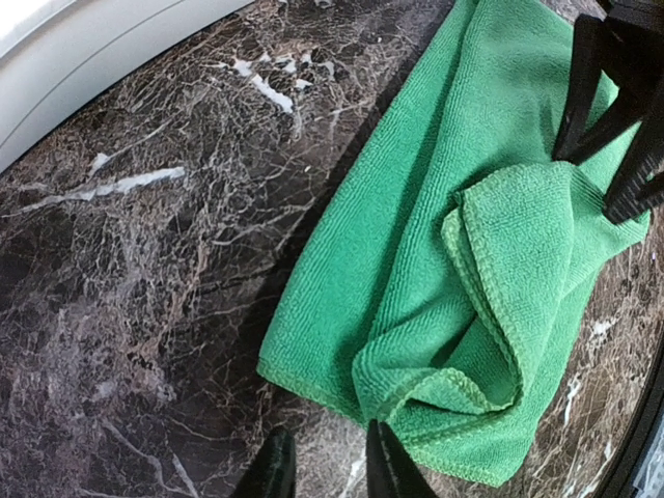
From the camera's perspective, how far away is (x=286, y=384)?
116 mm

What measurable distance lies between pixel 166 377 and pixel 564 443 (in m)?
0.219

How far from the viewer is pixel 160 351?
0.130 m

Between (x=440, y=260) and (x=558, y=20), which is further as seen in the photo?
(x=558, y=20)

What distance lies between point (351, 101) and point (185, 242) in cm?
9.8

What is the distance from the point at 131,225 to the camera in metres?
0.134

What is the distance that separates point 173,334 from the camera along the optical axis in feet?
0.432

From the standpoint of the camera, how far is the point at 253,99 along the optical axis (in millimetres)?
149

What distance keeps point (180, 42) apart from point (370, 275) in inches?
5.68

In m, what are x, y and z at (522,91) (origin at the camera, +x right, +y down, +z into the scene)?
(0.104, -0.083, 0.154)

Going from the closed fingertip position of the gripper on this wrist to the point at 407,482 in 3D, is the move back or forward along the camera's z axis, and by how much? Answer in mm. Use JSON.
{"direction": "back", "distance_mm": 31}

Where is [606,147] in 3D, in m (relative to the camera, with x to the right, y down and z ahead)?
(0.167, -0.060, 0.158)

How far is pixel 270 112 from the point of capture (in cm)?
14.9

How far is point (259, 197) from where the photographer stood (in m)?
0.144

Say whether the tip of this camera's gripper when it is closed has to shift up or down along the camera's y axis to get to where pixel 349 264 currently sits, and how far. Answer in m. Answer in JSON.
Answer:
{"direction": "up", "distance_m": 0.049}

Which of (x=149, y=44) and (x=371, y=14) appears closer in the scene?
(x=149, y=44)

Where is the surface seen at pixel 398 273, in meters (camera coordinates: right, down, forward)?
(0.029, 0.009, 0.133)

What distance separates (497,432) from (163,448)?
0.150 m

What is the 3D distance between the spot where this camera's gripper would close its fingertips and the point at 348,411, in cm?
2.8

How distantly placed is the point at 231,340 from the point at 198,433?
43 mm

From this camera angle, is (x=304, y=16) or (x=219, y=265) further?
(x=304, y=16)

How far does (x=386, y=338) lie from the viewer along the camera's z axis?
4.73 inches

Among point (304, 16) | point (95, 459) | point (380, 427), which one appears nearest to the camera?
point (380, 427)

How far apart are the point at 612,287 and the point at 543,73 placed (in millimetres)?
139

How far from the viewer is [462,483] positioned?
0.471 feet

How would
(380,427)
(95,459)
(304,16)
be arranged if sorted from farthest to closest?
(304,16) > (95,459) > (380,427)

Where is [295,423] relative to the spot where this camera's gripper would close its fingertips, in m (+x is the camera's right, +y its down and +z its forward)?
(-0.014, 0.018, 0.043)
